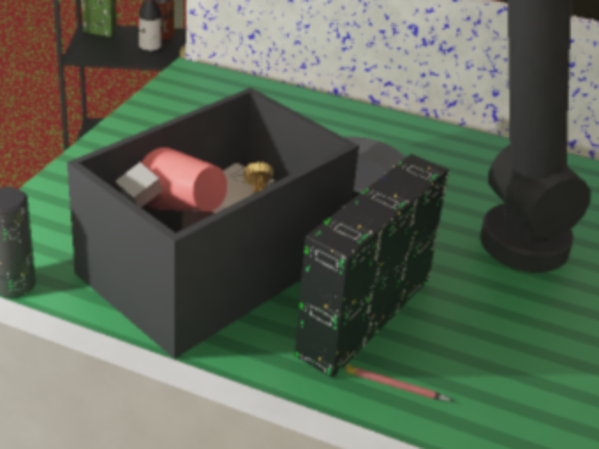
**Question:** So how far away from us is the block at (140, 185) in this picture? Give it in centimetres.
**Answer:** 107.7 centimetres.

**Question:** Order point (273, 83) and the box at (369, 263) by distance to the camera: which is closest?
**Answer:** The box at (369, 263).

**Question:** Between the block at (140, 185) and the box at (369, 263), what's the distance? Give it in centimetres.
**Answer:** 29.2 centimetres.

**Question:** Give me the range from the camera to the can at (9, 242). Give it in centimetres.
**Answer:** 105.9 centimetres.

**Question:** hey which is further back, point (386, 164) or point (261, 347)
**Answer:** Point (386, 164).

